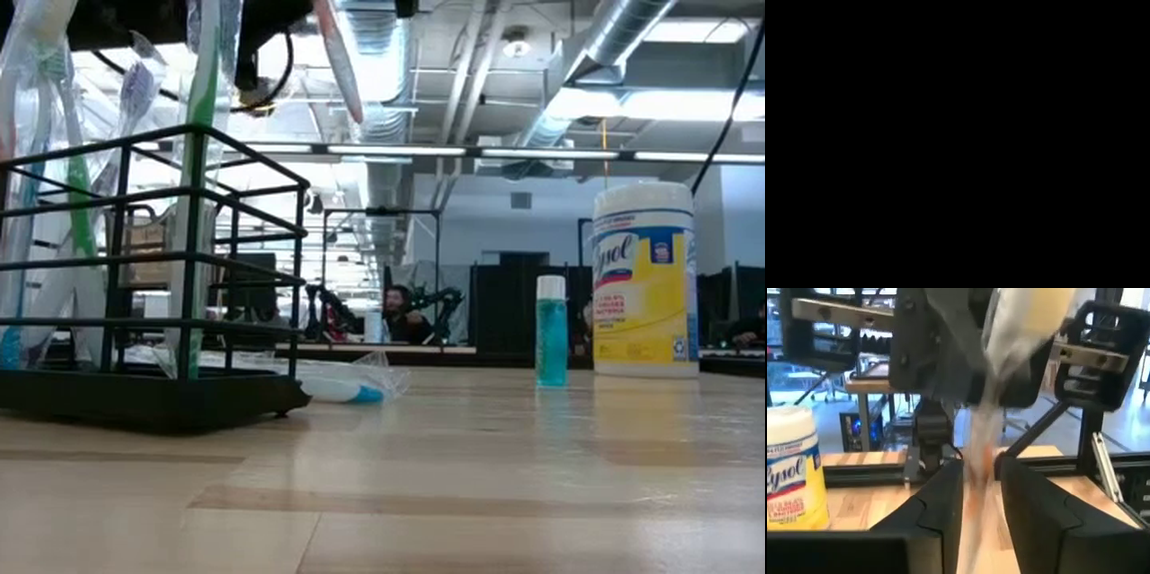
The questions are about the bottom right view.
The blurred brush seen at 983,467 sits 0.8 cm from the gripper's fingertips.
